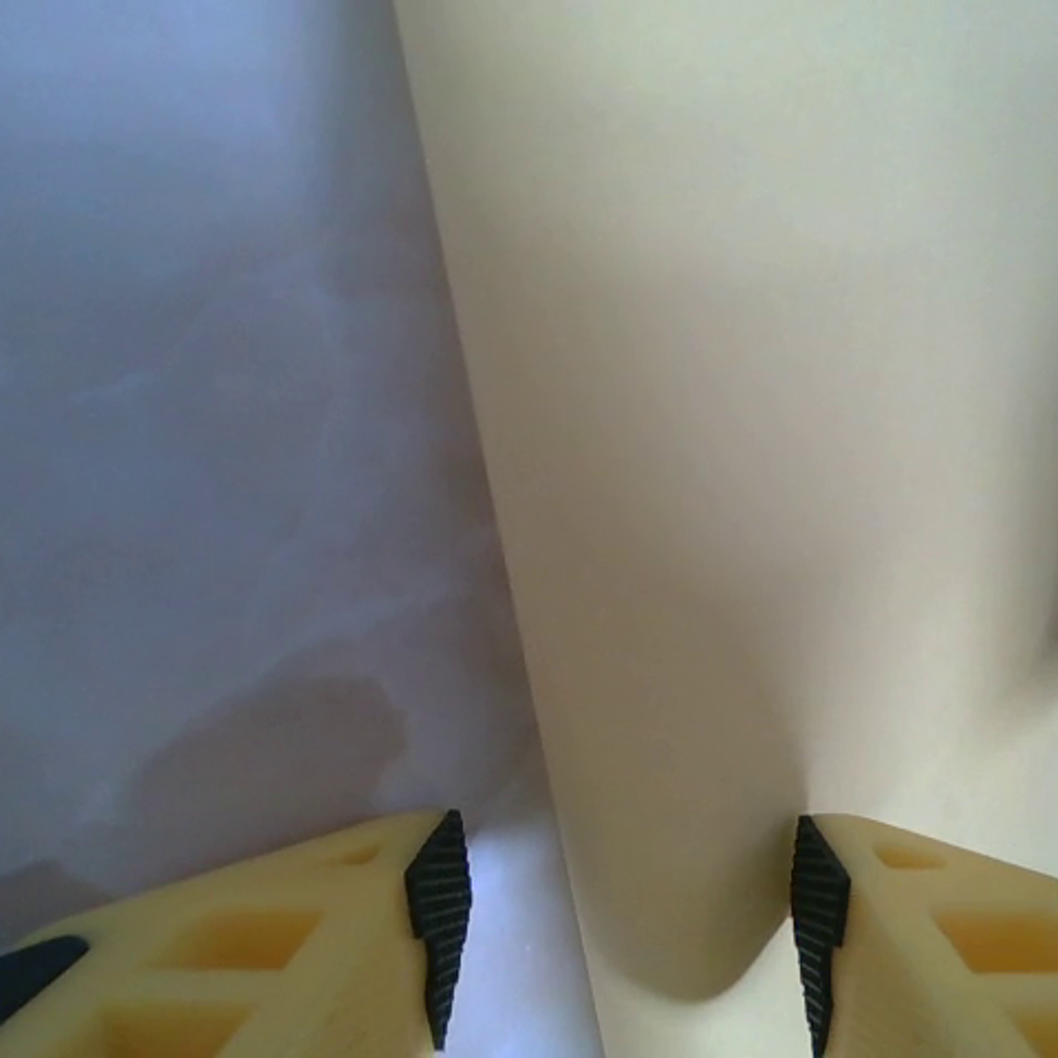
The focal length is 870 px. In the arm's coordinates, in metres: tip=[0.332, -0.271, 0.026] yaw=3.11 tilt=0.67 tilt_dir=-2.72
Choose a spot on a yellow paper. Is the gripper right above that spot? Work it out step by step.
Yellow paper: pixel (781, 247)
Going straight down, the gripper lands at: (578, 814)
Offset right in the image ≈ 0.026 m
Offset up in the image ≈ 0.066 m
Image right, in the arm's axes = (cos(yaw), sin(yaw)) = (cos(3.11), sin(3.11)) = (-1.000, 0.032)
Image up, in the arm's axes = (-sin(yaw), cos(yaw)) = (-0.032, -1.000)
Move = offset right × image right + offset up × image up = 0.026 × (-1.000, 0.032) + 0.066 × (-0.032, -1.000) = (-0.028, -0.065) m
Target = tip + move = (0.332, -0.271) + (-0.028, -0.065) = (0.304, -0.336) m
Length of the move = √((-0.028)² + (-0.065)²) = 0.071 m
Lined up (within 0.02 m)? 0.071 ≥ 0.02, so no
